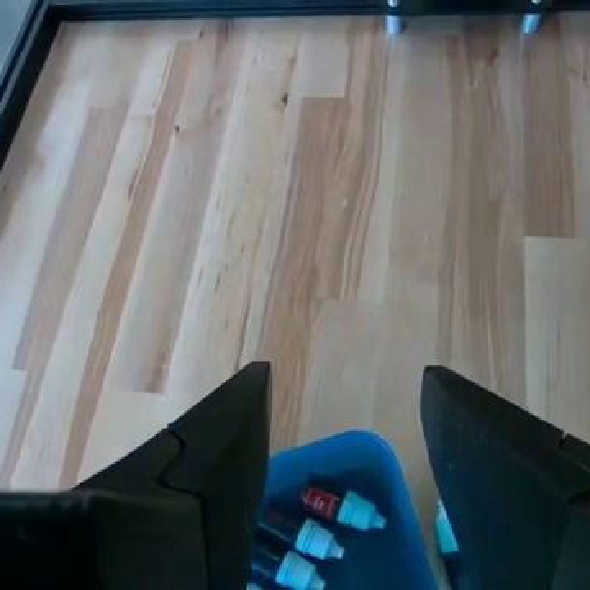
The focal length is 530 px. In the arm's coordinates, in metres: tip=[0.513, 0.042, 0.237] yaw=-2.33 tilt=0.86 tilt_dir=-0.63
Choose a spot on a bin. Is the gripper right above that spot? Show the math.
Bin: pixel (346, 467)
Spot straight below the gripper: (385, 513)
Error right in the picture ≈ -0.019 m
Error up in the picture ≈ 0.022 m
Picture right, in the arm's axes = (cos(yaw), sin(yaw)) = (cos(-2.33), sin(-2.33)) = (-0.688, -0.725)
Picture up, in the arm's axes = (-sin(yaw), cos(yaw)) = (0.725, -0.688)
Move = error right × picture right + error up × picture up = -0.019 × (-0.688, -0.725) + 0.022 × (0.725, -0.688) = (0.029, -0.001) m
Goal = tip + move = (0.513, 0.042) + (0.029, -0.001) = (0.542, 0.041) m
Distance to move = √(0.029² + (-0.001)²) = 0.029 m
Lined up (within 0.02 m)? 0.029 ≥ 0.02, so no
